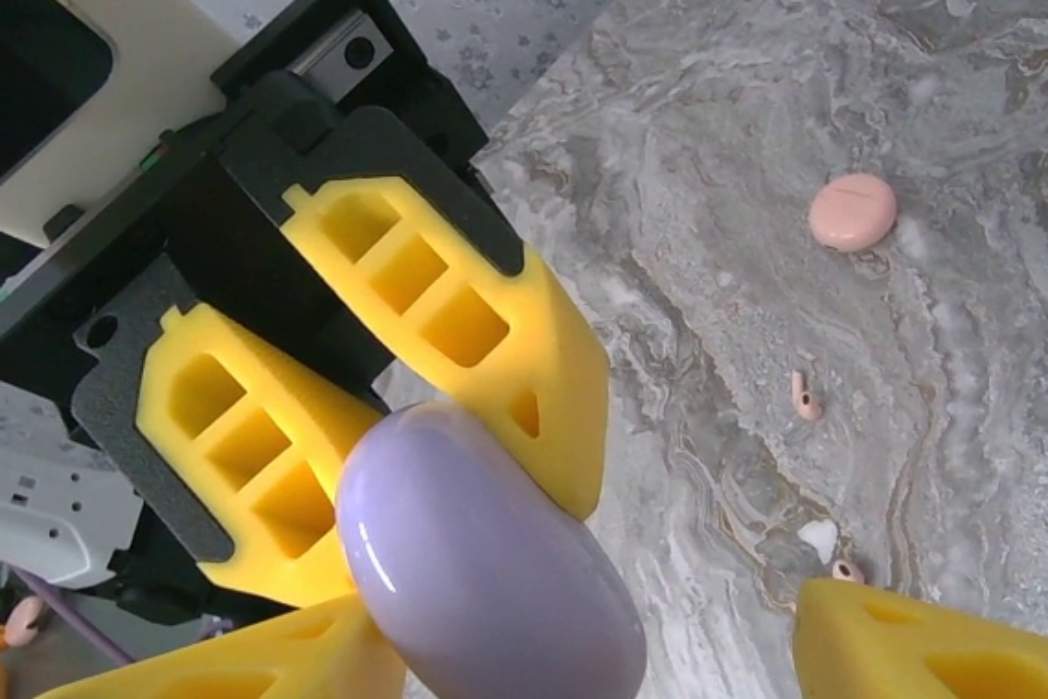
will need to grip the round pink case at pixel (850,210), how wide is it ~0.049m
Between the table at pixel (1030,366) and the round pink case at pixel (850,210), which is nearer the lens? the table
How far from the round pink case at pixel (850,210) is the table at pixel (1030,366)? ~0.130m
